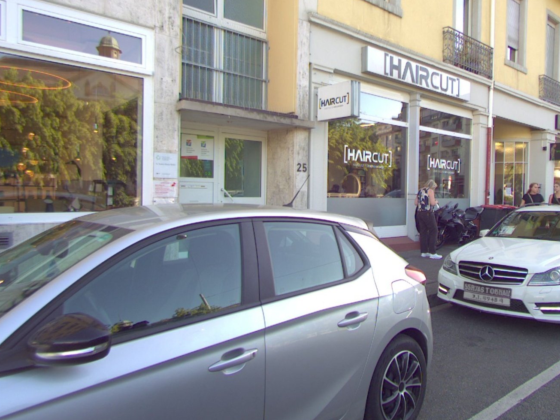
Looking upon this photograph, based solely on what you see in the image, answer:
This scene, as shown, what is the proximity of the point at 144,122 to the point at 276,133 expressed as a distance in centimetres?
270

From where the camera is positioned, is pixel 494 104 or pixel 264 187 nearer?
pixel 264 187

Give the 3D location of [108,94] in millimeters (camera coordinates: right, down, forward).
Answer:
(-3192, -2092, 8219)

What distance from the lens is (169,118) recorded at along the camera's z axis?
627 cm

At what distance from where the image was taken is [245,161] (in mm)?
9034

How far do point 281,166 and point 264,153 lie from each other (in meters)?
0.53

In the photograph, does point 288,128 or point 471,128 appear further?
point 471,128

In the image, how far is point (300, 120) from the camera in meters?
7.46

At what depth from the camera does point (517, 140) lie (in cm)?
1601

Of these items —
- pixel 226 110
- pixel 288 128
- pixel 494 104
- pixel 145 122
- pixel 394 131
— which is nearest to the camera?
pixel 145 122

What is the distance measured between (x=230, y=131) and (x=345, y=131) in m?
8.44

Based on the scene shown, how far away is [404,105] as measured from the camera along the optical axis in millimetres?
9941

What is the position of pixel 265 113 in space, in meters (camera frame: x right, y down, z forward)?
(-0.23, -1.52, 6.99)

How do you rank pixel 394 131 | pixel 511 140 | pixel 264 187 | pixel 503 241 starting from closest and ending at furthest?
pixel 503 241 < pixel 264 187 < pixel 394 131 < pixel 511 140

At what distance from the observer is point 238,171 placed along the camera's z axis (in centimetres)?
931

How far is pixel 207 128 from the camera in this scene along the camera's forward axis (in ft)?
24.9

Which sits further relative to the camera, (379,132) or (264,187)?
(379,132)

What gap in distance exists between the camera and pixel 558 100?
14377 mm

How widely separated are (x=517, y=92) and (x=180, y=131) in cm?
1063

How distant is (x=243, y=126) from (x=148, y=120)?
2205 mm

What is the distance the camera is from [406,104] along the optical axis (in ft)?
32.8

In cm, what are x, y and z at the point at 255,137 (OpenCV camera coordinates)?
(-47, -135, 820)

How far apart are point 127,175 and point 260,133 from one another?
2488mm
